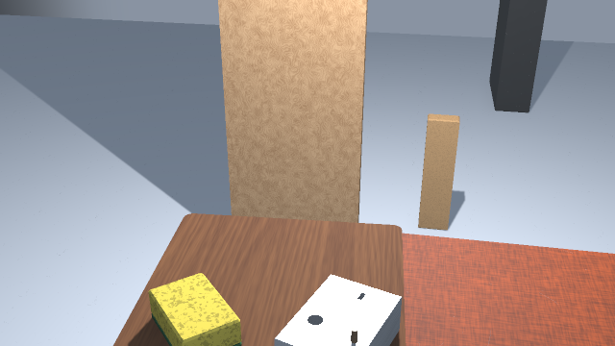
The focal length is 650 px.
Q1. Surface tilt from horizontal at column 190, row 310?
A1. About 0 deg.

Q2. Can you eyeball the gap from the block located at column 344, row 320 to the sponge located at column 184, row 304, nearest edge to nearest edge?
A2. About 4 centimetres.

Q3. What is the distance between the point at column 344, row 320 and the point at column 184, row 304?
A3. About 15 centimetres.

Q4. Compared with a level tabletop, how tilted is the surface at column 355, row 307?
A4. About 0 deg.

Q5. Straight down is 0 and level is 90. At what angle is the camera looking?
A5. About 63 deg.

